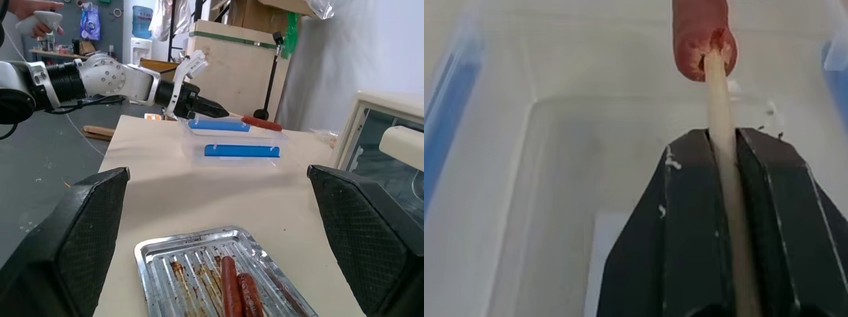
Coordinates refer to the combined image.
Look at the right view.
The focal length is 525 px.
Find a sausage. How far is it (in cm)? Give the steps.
Pixel: (702, 7)
Edge pixels: (672, 12), (726, 5)
Size in the image = √((726 - 672)² + (12 - 5)²) = 54 px
Physical size ≈ 1.4 cm
Depth = focal length × physical size / size in the image = 525 × 1.4 / 54 = 13.6 cm
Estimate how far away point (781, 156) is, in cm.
7.8
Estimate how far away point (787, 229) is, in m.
0.065
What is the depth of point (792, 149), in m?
0.081
